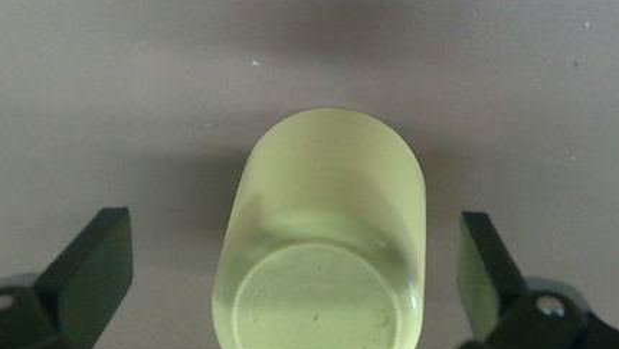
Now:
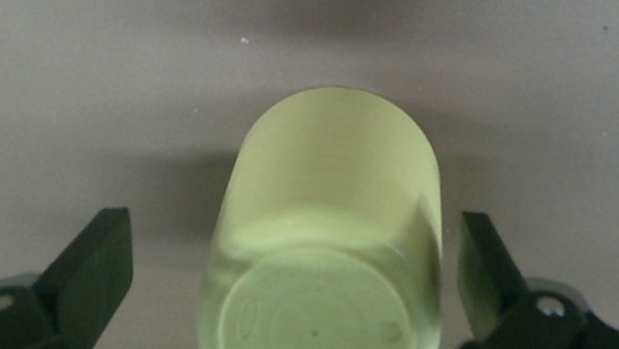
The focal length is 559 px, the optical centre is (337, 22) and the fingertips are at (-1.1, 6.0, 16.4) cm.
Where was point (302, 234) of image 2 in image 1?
[306, 233]
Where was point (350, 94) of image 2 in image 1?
[349, 115]
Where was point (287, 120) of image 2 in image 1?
[292, 136]
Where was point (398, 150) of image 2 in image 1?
[390, 165]
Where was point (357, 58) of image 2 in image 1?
[356, 82]
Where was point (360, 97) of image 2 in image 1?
[358, 118]
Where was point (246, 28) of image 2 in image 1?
[257, 52]
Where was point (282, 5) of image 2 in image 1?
[291, 33]
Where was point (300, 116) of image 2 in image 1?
[304, 133]
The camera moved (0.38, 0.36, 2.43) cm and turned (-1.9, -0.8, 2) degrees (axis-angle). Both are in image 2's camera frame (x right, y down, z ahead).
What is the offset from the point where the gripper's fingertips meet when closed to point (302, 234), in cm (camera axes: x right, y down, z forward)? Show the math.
Same point in image 1: (306, 233)
Lens distortion: small
With the camera's turn undone = (306, 233) rotated by (1.9, 0.8, -2) degrees = (321, 213)
Disparity in y = 213 - 234 = -21 px
Pixels from centre = 213 - 22 = 191 px
Depth = (focal length × move down - pixels from centre × move ahead) / disparity = (559 × 0.36 - 191 × 2.43) / (-21) = (201.24 - 464.13) / (-21) = -262.89 / (-21) = 12.5 cm
Right of the camera = (x - centre x) × depth / focal length = (302 - 337) × 12.5 / 559 = -0.8 cm
Down from the camera = (y - centre y) × depth / focal length = (234 - 22) × 12.5 / 559 = 4.7 cm
From the fingertips = (right, down, depth) - fingertips = (-0.8, 4.7, 12.5) - (-1.1, 6.0, 16.4) = (0.3, -1.3, -3.9) cm
Between the fingers? maybe
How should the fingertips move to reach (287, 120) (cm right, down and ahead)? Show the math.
Same point in image 1: (292, 136)
Lens distortion: small
With the camera's turn undone = (292, 136) rotated by (1.9, 0.8, -2) degrees = (304, 118)
Disparity in x = 304 - 287 = 17 px
Pixels from centre = 304 - 337 = -33 px
Depth = (focal length × move right - pixels from centre × move ahead) / disparity = (559 × 0.38 - (-33) × 2.43) / 17 = (212.42 - (-80.19)) / 17 = 292.61 / 17 = 17.2 cm
Right of the camera = (x - centre x) × depth / focal length = (287 - 337) × 17.2 / 559 = -1.5 cm
Down from the camera = (y - centre y) × depth / focal length = (120 - 22) × 17.2 / 559 = 3.0 cm
From the fingertips = (right, down, depth) - fingertips = (-1.5, 3.0, 17.2) - (-1.1, 6.0, 16.4) = (-0.4, -3.0, 0.8) cm
Between the fingers? no
